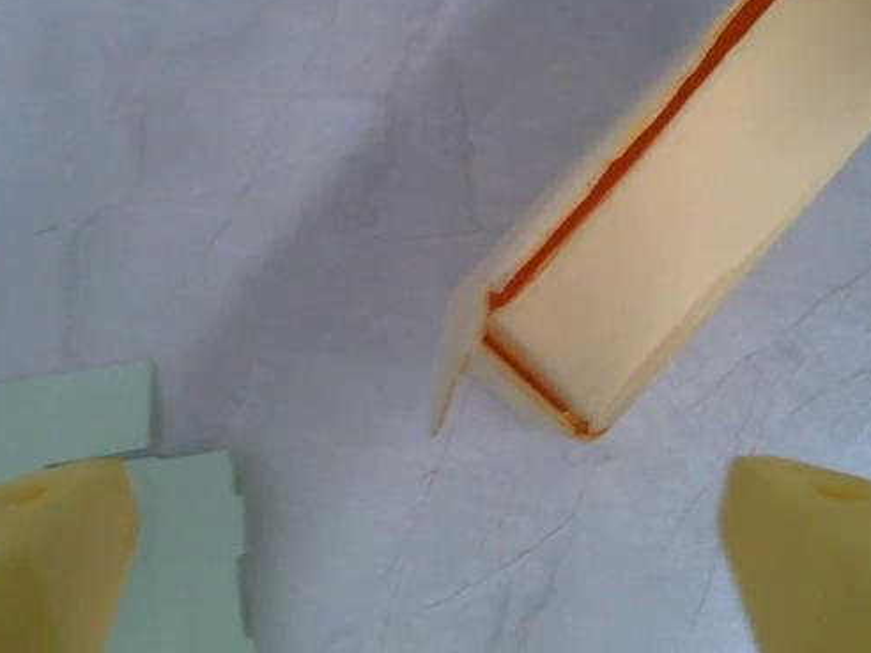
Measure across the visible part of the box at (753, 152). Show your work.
Actual span ≈ 4.5 cm
Opposite edges: (668, 76), (809, 202)
Span in pixels = sqrt((809 - 668)^2 + (202 - 76)^2) = 189 px
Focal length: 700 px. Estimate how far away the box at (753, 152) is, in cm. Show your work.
Distance from the camera = focal length * actual span / span in pixels = 700 * 4.5 / 189 = 16.7 cm
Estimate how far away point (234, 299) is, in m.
0.281
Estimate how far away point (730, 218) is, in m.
0.161
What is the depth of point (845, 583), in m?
0.068
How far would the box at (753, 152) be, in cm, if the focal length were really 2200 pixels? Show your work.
Distance from the camera = focal length * actual span / span in pixels = 2200 * 4.5 / 189 = 52.4 cm
